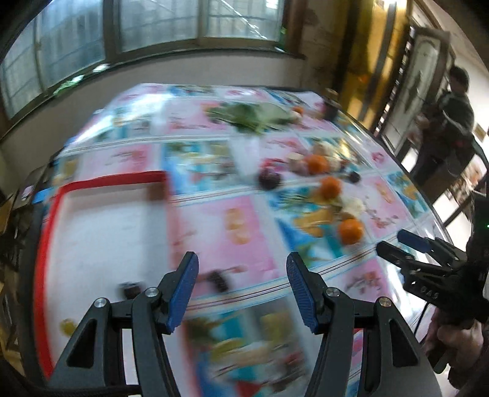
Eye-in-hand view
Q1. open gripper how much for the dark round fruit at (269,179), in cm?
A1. 3.3 cm.

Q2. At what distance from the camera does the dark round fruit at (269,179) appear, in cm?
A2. 26.2 cm.

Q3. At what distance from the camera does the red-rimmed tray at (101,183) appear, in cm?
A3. 21.5 cm.

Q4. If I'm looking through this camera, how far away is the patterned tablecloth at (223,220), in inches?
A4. 9.2 in.

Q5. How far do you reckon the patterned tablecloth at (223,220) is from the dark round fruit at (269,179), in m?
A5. 0.088 m.

